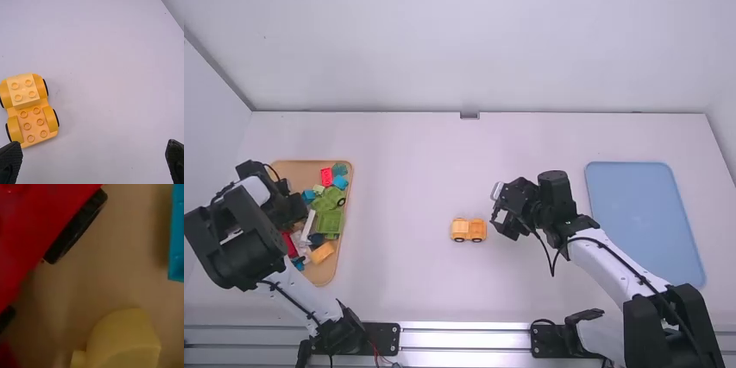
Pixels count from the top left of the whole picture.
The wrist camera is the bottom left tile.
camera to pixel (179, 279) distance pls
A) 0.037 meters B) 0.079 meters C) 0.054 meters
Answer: B
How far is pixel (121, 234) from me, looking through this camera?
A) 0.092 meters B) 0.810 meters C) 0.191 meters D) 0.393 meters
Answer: A
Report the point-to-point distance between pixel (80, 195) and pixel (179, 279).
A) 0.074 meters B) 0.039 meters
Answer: B
